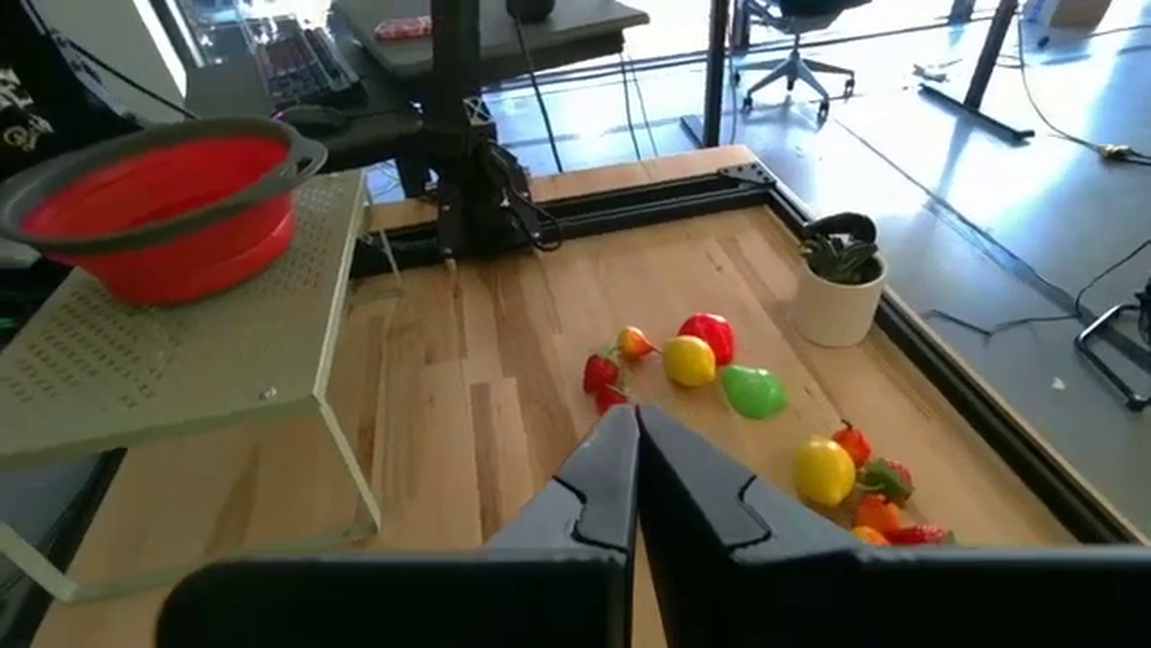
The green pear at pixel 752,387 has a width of 5.0 cm.
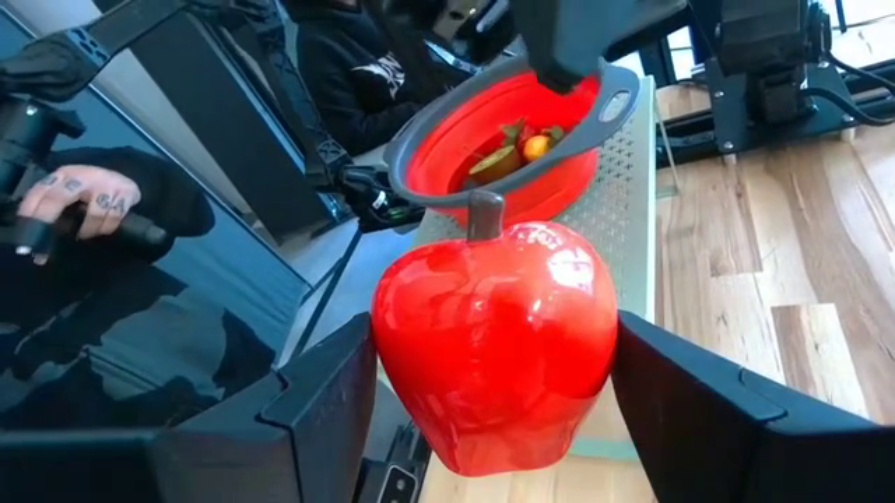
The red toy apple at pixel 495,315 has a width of 5.3 cm.
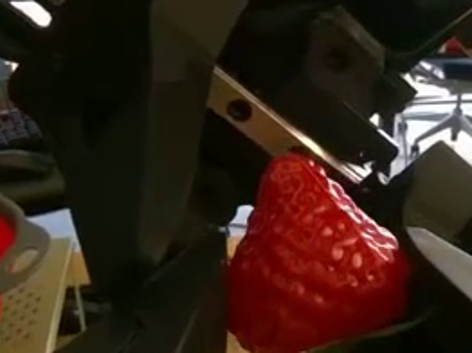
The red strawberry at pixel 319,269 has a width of 2.8 cm.
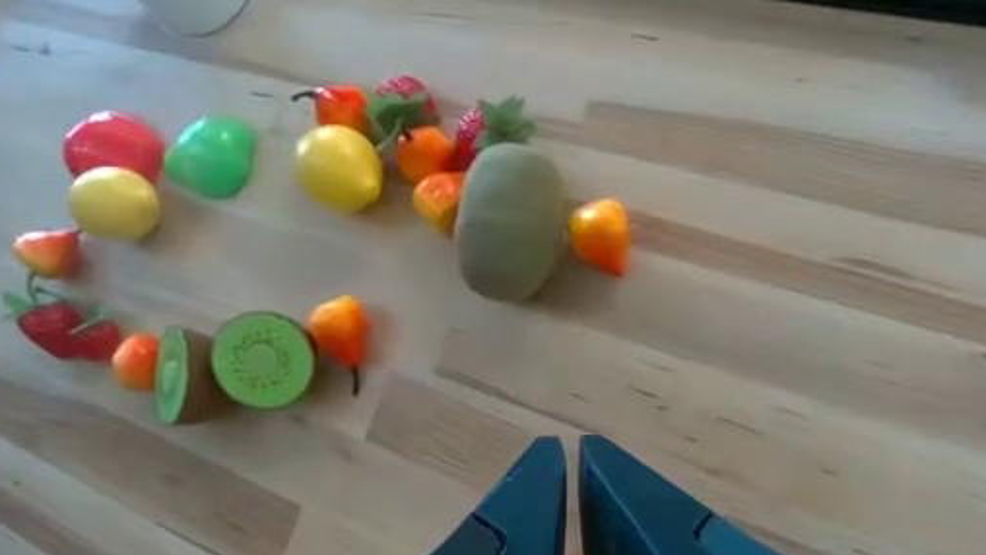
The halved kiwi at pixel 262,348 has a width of 4.9 cm.
